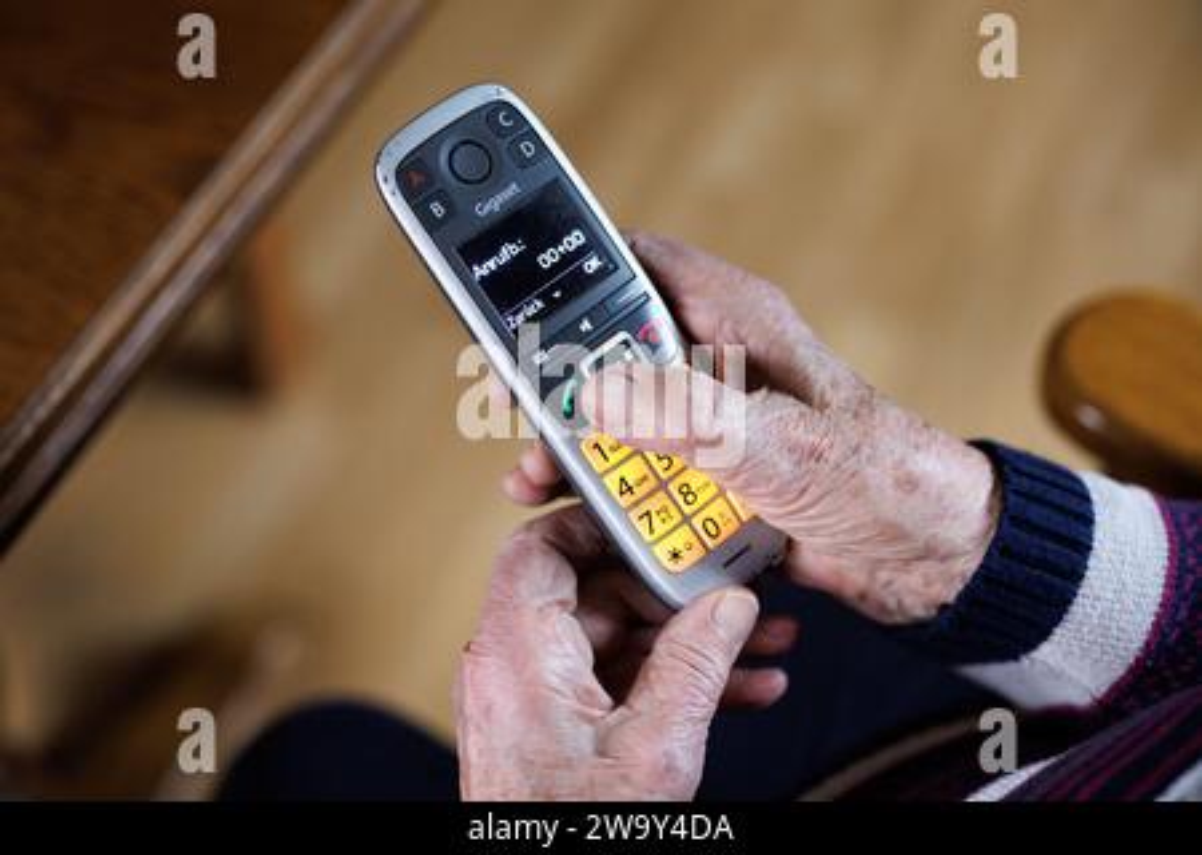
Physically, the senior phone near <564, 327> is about 14 centimeters in length.
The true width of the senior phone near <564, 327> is 5 centimeters.
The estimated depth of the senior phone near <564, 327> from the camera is 56 centimeters.
